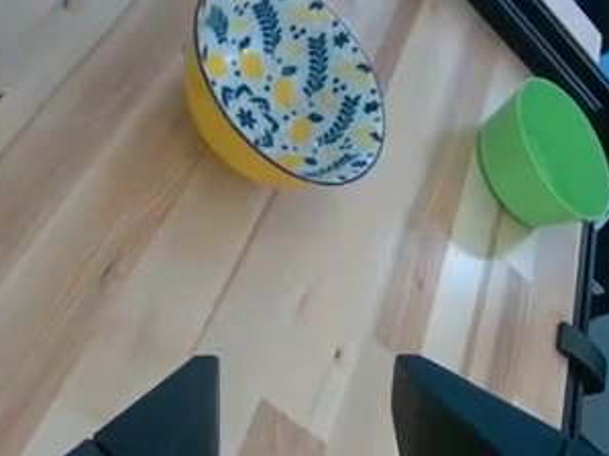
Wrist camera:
[INFO] the point at (74, 290)/the point at (227, 186) farther from lens: the point at (227, 186)
[INFO] estimated depth of the point at (237, 72): 37.7 cm
[INFO] depth to the point at (347, 310): 38.1 cm
[INFO] estimated depth of the point at (113, 347): 28.1 cm
